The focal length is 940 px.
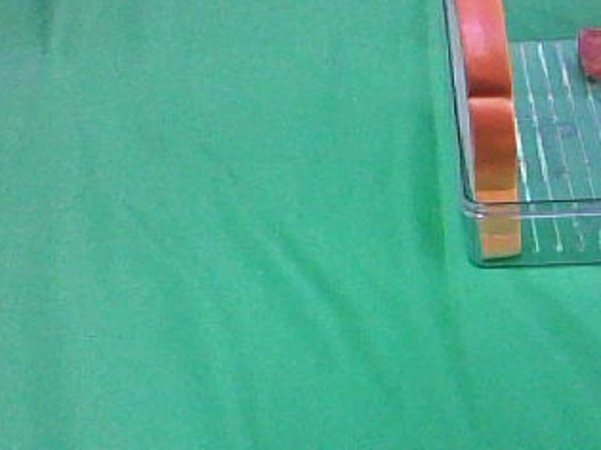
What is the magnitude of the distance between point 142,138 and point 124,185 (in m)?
0.037

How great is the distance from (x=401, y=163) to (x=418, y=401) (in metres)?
0.147

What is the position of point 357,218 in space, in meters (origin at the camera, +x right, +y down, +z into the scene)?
(0.029, -0.003, 0.479)

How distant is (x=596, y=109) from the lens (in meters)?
0.518

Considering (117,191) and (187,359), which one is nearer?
(187,359)

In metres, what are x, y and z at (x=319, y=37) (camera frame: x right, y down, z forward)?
(0.012, -0.115, 0.579)

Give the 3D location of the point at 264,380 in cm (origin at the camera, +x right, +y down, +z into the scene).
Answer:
(-1.6, 6.9, 41.9)

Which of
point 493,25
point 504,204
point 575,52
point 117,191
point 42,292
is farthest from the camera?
point 575,52

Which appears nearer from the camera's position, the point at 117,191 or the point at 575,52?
the point at 117,191

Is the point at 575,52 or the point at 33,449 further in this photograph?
the point at 575,52

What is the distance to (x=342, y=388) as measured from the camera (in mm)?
412

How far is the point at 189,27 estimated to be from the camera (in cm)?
59.6

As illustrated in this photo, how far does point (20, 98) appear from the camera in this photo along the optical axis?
56.2cm

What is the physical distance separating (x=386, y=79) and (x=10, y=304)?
24.1 centimetres

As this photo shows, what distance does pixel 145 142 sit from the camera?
529mm

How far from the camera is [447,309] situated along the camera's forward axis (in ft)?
1.427

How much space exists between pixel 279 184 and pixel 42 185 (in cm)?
12.6

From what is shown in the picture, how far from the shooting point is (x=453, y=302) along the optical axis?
17.24 inches

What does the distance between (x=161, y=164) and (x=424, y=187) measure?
0.143 m

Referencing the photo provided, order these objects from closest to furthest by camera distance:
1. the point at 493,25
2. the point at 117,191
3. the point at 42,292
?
the point at 493,25, the point at 42,292, the point at 117,191

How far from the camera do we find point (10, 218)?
1.637ft

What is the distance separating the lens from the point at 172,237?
0.481 m

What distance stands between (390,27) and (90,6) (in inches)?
7.56
